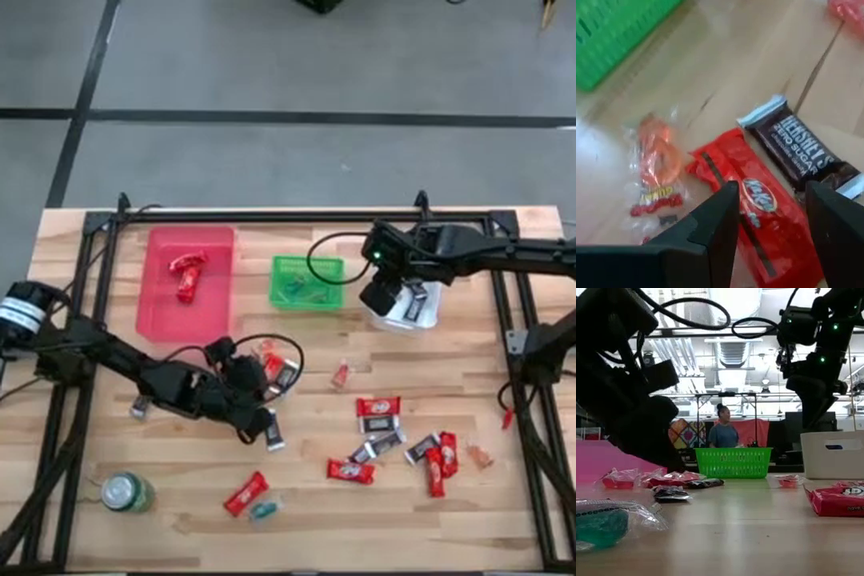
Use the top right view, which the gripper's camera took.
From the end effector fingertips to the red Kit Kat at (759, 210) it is 1.2 centimeters.
